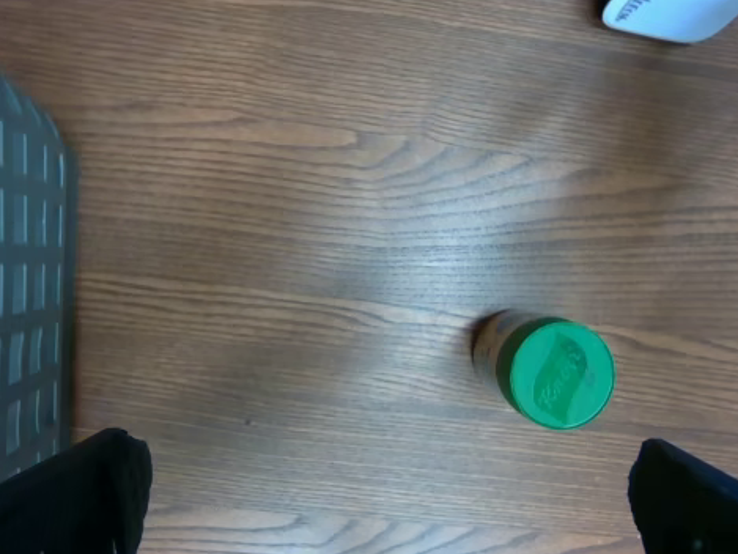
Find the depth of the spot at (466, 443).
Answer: It's roughly 382 mm from the lens.
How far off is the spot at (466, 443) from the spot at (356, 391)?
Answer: roughly 93 mm
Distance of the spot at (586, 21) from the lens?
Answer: Close to 380 mm.
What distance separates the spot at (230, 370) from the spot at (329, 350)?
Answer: It comes to 72 mm.
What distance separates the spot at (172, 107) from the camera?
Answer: I'd estimate 365 mm.
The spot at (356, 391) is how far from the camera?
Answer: Looks like 376 mm.
